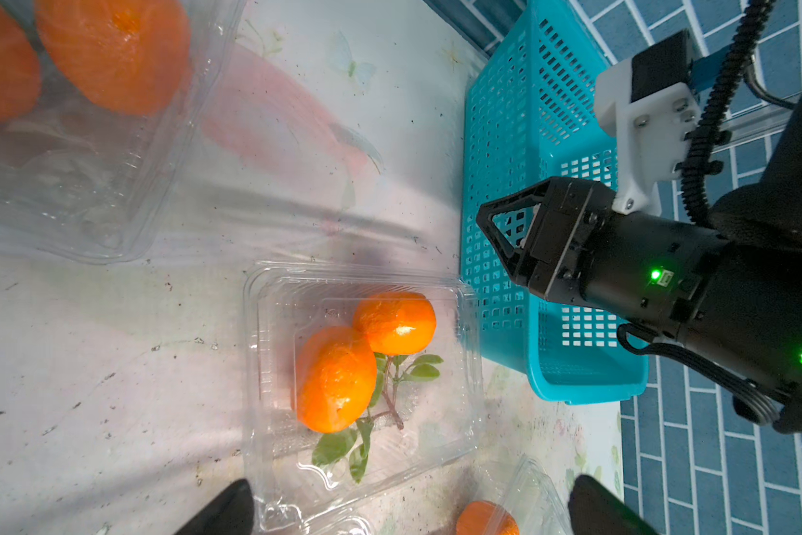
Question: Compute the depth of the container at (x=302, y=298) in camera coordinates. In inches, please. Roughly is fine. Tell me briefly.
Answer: The container at (x=302, y=298) sits about 9 inches away.

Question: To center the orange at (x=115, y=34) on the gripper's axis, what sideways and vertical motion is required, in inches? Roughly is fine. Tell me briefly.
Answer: It's 5 inches to the left and 5 inches up.

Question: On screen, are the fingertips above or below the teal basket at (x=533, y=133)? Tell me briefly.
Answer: The fingertips appear below the teal basket at (x=533, y=133) in the camera image.

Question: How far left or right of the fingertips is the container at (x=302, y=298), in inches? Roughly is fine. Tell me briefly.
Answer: Something like 3 inches to the left.

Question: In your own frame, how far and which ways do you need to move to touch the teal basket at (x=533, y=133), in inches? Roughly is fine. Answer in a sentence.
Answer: You'd move 4 inches to the right, 3 inches up and 9 inches forward.

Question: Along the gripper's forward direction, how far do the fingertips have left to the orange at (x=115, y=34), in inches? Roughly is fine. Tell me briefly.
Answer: Roughly 4 inches.

